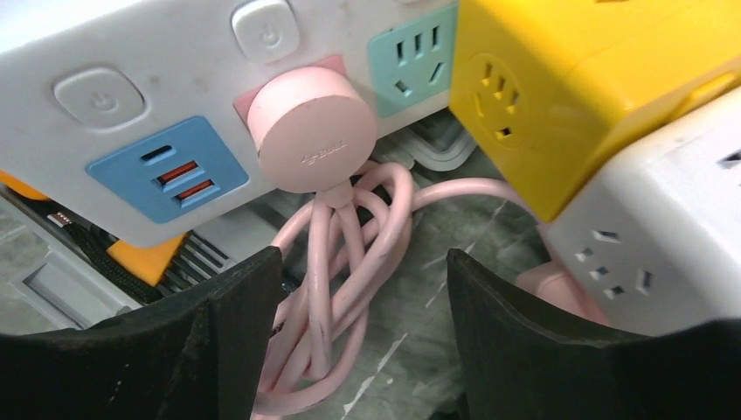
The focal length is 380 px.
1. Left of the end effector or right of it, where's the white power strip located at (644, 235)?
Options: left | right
right
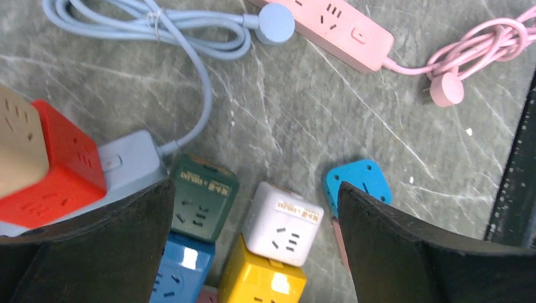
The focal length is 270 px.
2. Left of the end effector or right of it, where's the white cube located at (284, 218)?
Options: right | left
right
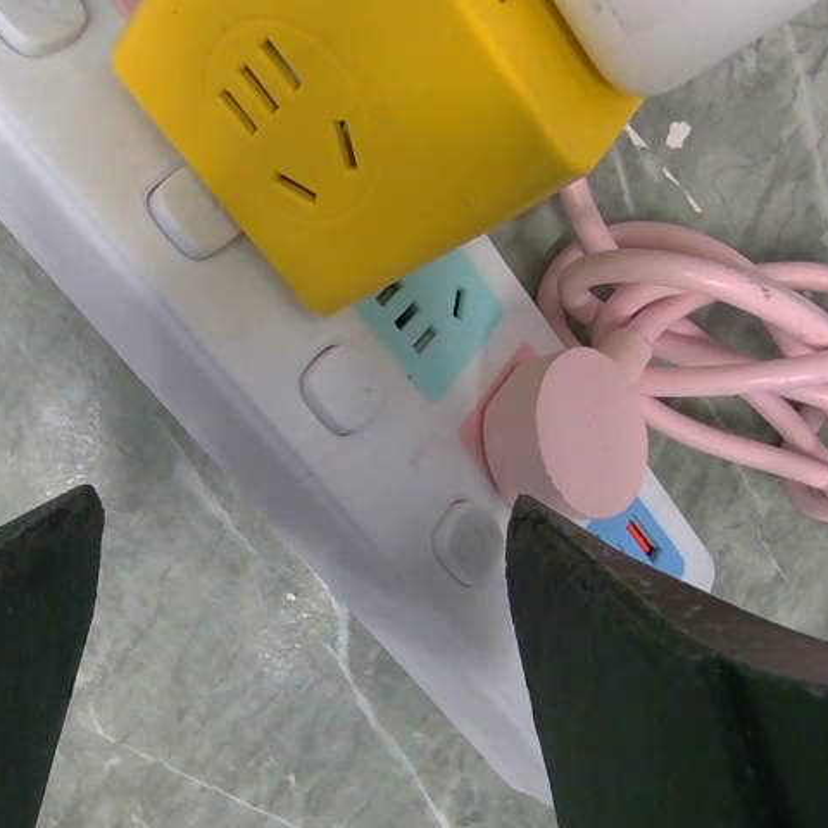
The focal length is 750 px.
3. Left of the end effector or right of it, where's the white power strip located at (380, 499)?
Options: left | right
right
